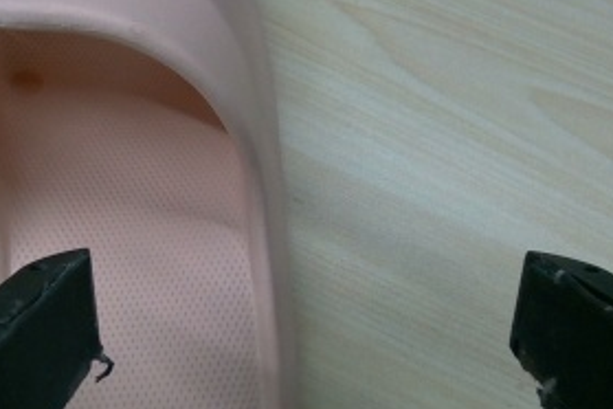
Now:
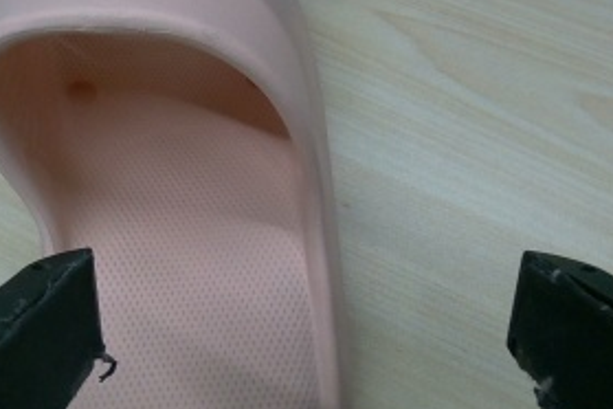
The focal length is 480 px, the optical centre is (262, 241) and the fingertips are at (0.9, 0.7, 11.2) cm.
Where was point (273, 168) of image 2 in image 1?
[219, 164]
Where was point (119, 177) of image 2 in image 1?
[62, 171]
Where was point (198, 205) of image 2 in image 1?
[142, 202]
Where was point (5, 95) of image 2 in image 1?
out of view
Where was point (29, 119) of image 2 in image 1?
out of view
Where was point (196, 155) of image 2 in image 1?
[141, 149]
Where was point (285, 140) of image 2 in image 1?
[229, 137]
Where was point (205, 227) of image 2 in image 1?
[149, 224]
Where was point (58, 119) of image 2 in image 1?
out of view
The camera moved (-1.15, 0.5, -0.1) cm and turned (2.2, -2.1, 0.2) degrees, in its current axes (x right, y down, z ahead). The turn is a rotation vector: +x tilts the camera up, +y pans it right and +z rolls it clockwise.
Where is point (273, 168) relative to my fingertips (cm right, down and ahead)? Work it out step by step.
Match in image 1: (219, 164)
Lens distortion: small
Without the rotation = (219, 164) rotated by (-2.2, 2.1, -0.2) degrees = (237, 183)
Shift in x = 237 - 273 = -36 px
Pixels from centre = 237 - 262 = -25 px
Depth = (focal length * move right - pixels from centre * move ahead) / shift = (480 * (-1.15) - (-25) * (-0.1)) / (-36) = (-552 - 2.5) / (-36) = -554.5 / (-36) = 15.4 cm
Right of the camera = (x - centre x) * depth / focal length = (273 - 262) * 15.4 / 480 = 0.4 cm
Down from the camera = (y - centre y) * depth / focal length = (168 - 241) * 15.4 / 480 = -2.3 cm
Offset = (right, down, depth) - fingertips = (0.4, -2.3, 15.4) - (0.9, 0.7, 11.2) = (-0.5, -3.0, 4.2) cm
Would closing now pinch that exact spot? no
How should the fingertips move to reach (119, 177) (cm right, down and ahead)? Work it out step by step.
Match in image 1: (62, 171)
Lens distortion: small
Without the rotation = (62, 171) rotated by (-2.2, 2.1, -0.2) degrees = (83, 191)
Shift in x = 83 - 119 = -36 px
Pixels from centre = 83 - 262 = -179 px
Depth = (focal length * move right - pixels from centre * move ahead) / shift = (480 * (-1.15) - (-179) * (-0.1)) / (-36) = (-552 - 17.9) / (-36) = -569.9 / (-36) = 15.8 cm
Right of the camera = (x - centre x) * depth / focal length = (119 - 262) * 15.8 / 480 = -4.7 cm
Down from the camera = (y - centre y) * depth / focal length = (177 - 241) * 15.8 / 480 = -2.1 cm
Offset = (right, down, depth) - fingertips = (-4.7, -2.1, 15.8) - (0.9, 0.7, 11.2) = (-5.6, -2.8, 4.6) cm
Would closing now pinch that exact spot? no
